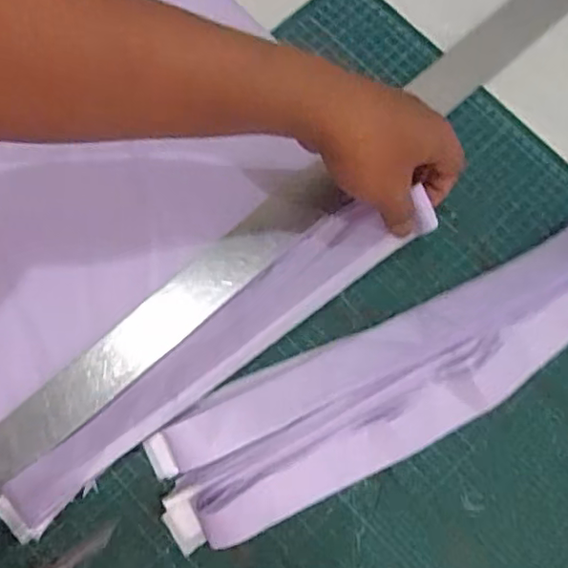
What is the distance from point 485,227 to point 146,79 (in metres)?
0.292

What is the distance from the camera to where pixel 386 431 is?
1.365 ft

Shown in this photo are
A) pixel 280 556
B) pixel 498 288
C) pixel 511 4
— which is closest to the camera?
pixel 280 556

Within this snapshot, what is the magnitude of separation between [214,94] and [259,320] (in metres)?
0.175

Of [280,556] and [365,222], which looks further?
[365,222]

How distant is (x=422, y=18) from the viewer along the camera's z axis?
53.1cm

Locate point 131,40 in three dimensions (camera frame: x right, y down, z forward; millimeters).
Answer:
(-70, -111, 279)

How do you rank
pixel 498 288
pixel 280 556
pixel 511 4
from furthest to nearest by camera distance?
pixel 511 4
pixel 498 288
pixel 280 556

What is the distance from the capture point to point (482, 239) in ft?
1.536

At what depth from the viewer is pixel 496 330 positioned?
1.432ft

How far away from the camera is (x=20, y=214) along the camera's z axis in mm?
431

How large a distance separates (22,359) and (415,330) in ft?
0.918

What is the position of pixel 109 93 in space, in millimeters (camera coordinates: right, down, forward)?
(-81, -88, 281)

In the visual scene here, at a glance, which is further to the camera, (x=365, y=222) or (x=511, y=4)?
(x=511, y=4)

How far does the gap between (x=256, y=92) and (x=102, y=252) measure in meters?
0.189

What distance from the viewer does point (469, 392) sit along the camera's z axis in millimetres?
426

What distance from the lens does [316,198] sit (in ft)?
1.502

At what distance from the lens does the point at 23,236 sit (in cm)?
42.9

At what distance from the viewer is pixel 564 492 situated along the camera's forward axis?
42.6cm

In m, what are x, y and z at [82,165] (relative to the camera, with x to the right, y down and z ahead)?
(-0.149, -0.087, 0.446)

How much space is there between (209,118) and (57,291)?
19.2 centimetres

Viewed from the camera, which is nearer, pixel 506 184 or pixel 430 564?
pixel 430 564

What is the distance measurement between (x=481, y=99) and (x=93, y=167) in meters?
0.311
